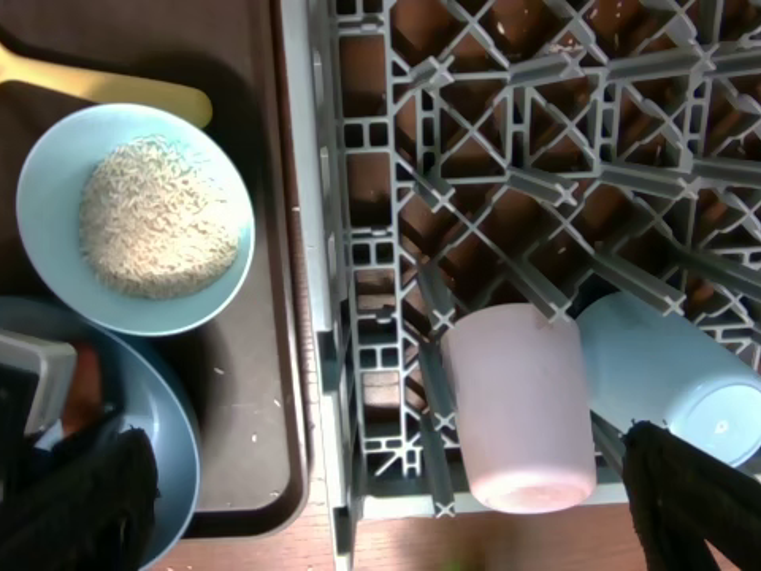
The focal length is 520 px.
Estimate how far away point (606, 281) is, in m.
0.31
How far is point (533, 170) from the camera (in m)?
0.28
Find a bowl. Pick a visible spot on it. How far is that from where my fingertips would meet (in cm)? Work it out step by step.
Where the fingertips would meet: at (377, 472), depth ≈ 9.5 cm
Bowl: at (100, 127), depth ≈ 25.6 cm
Ahead = object depth - fingertip depth = 25.6 - 9.5 = 16.1 cm
Right of the fingertips ≈ -13.9 cm
Down from the fingertips ≈ -11.2 cm
Total distance = sqrt(ahead^2 + right^2 + down^2) = sqrt(16.1^2 + (-13.9)^2 + (-11.2)^2) = 24.0 cm
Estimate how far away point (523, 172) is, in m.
0.28
